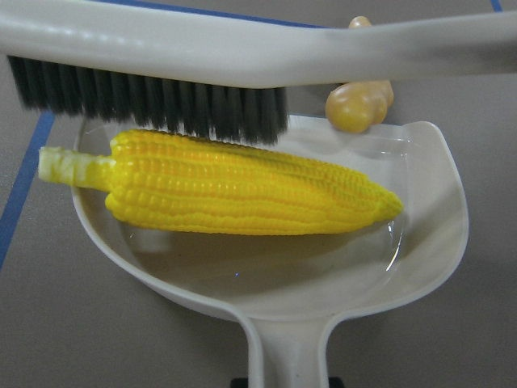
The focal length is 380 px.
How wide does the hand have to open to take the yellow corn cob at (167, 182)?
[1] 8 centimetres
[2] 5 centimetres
2
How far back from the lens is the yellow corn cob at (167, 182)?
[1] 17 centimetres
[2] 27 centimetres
1
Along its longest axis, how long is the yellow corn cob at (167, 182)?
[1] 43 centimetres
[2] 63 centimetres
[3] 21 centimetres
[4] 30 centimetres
3
